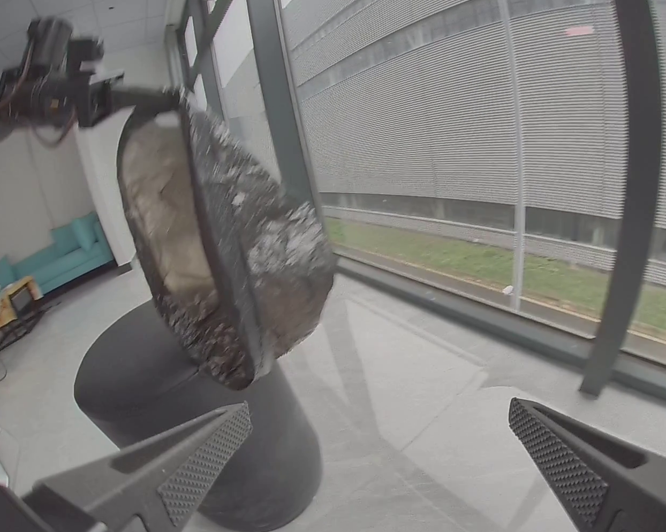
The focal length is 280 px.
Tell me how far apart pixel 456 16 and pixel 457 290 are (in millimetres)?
865

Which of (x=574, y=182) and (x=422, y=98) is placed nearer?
(x=574, y=182)

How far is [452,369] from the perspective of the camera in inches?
28.48

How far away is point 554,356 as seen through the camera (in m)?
0.605

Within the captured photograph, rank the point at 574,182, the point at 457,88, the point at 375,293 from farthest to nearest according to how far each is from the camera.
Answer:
the point at 375,293, the point at 457,88, the point at 574,182

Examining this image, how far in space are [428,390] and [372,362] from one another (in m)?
0.209

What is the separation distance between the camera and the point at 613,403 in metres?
0.420

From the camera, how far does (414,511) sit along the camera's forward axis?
0.413 meters

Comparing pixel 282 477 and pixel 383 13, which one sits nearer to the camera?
pixel 282 477

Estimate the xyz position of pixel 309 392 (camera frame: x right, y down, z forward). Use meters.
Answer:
(-0.078, 0.377, 0.787)

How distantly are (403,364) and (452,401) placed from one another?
7.83 inches

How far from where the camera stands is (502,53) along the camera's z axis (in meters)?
0.477

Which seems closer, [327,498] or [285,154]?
[327,498]

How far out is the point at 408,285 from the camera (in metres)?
1.120

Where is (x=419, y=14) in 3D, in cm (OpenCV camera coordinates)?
(22.2, -72.8, 59.7)

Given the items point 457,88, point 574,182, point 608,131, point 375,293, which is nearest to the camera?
point 608,131

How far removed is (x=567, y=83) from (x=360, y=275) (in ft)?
3.565

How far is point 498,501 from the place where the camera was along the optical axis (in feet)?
1.215

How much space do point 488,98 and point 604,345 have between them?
2.178 feet

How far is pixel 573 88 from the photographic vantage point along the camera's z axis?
1.263ft

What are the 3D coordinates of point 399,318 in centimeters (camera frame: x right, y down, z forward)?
(24.8, 20.0, 101.7)

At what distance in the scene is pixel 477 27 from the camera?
1.614ft

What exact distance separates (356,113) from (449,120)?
0.433 metres
